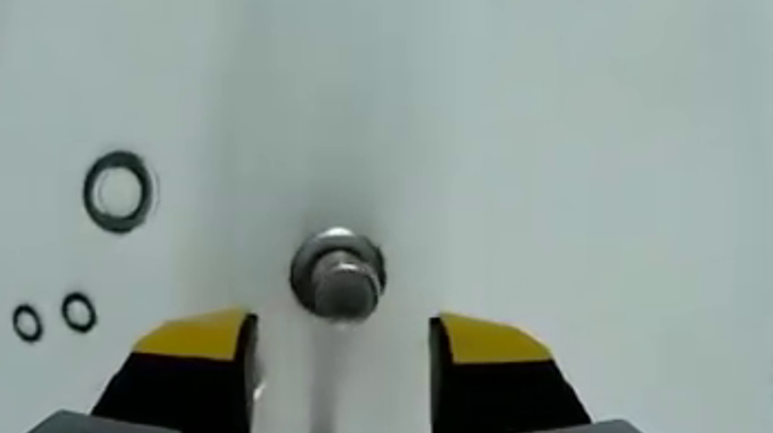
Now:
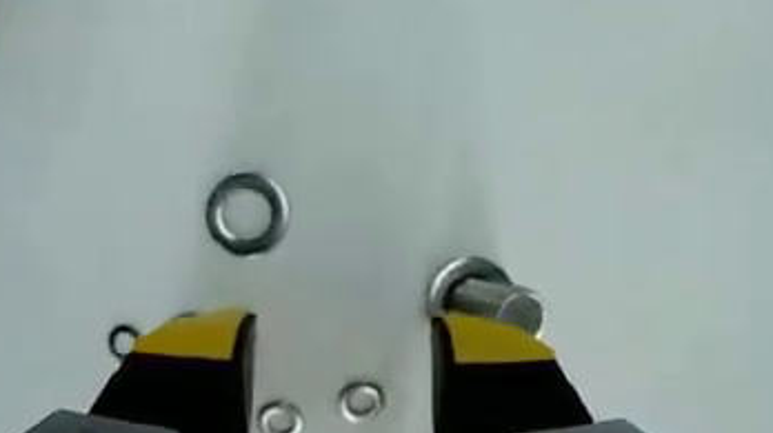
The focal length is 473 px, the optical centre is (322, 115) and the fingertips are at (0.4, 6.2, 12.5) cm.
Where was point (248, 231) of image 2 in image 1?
[136, 212]
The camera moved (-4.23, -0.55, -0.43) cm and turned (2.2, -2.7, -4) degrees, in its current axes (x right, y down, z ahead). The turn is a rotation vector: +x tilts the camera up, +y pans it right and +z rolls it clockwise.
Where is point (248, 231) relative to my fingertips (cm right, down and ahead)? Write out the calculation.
Match in image 1: (136, 212)
Lens distortion: too large to triangulate
Depth by eye ~ 18.8 cm
Right of the camera = (x - centre x) * depth / focal length = (248 - 322) * 18.8 / 473 = -2.9 cm
Down from the camera = (y - centre y) * depth / focal length = (231 - 115) * 18.8 / 473 = 4.6 cm
Offset = (right, down, depth) - fingertips = (-2.9, 4.6, 18.8) - (0.4, 6.2, 12.5) = (-3.3, -1.6, 6.3) cm
Between the fingers? no
